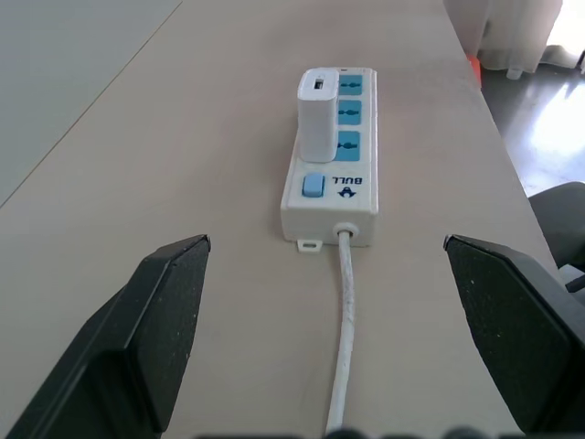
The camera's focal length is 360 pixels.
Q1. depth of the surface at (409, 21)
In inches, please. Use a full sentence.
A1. The depth of the surface at (409, 21) is 17.7 in.

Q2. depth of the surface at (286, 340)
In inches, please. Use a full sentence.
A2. The depth of the surface at (286, 340) is 7.7 in.

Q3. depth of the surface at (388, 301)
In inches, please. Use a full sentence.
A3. The depth of the surface at (388, 301) is 8.2 in.

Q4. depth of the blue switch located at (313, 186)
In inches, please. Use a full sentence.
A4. The depth of the blue switch located at (313, 186) is 8.7 in.

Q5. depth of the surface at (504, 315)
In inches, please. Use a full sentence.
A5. The depth of the surface at (504, 315) is 3.0 in.

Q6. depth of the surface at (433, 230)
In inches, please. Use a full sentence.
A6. The depth of the surface at (433, 230) is 9.4 in.

